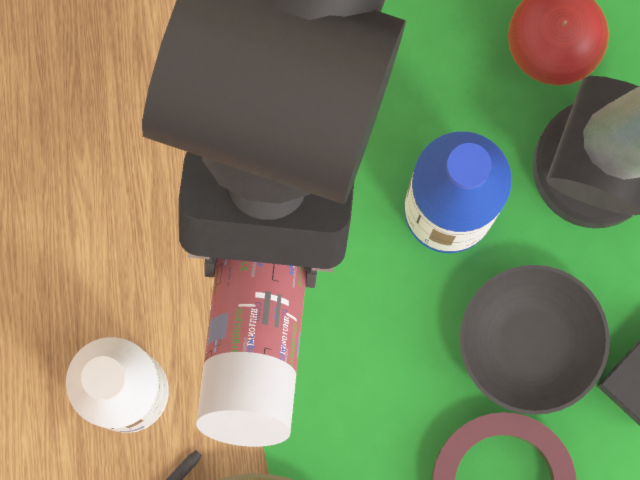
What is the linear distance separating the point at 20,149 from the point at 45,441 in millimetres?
231

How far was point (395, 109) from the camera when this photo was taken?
162.5 centimetres

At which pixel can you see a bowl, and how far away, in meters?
(534, 339), 1.599 meters

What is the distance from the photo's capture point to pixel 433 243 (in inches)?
61.93

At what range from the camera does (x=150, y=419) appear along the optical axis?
1551 mm

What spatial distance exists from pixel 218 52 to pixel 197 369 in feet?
1.796

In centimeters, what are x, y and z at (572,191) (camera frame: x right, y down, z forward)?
(18.7, -3.6, 152.7)

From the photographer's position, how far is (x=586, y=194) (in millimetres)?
1518

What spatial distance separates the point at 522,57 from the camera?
158.0 centimetres

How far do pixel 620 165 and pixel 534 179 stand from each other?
0.180 m

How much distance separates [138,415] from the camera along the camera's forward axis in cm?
146.8

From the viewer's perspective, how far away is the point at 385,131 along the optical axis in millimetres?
1623

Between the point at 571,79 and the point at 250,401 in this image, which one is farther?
the point at 571,79

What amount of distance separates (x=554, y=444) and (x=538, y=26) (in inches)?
12.55

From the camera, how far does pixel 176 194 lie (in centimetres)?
161.9

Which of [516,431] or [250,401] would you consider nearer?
[250,401]

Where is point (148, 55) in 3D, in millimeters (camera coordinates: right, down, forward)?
(-136, -146, 1633)

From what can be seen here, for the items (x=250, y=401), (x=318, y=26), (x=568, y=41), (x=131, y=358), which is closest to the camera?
(x=318, y=26)
